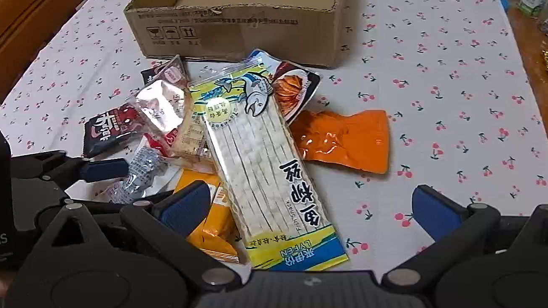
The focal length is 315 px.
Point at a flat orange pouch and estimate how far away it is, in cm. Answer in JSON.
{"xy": [344, 140], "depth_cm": 26.9}
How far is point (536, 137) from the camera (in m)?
0.286
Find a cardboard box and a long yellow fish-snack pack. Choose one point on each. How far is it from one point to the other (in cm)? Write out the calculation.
Cardboard box: at (247, 30), depth ≈ 32.2 cm
Long yellow fish-snack pack: at (272, 160), depth ≈ 23.7 cm
Difference in the image plane ≈ 13.0 cm
Depth difference = 32.2 - 23.7 = 8.5 cm
Distance = sqrt(difference in the image plane^2 + depth difference^2) = sqrt(13.0^2 + 8.5^2) = 15.5 cm
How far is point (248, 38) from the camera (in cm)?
33.0
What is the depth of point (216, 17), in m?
0.311
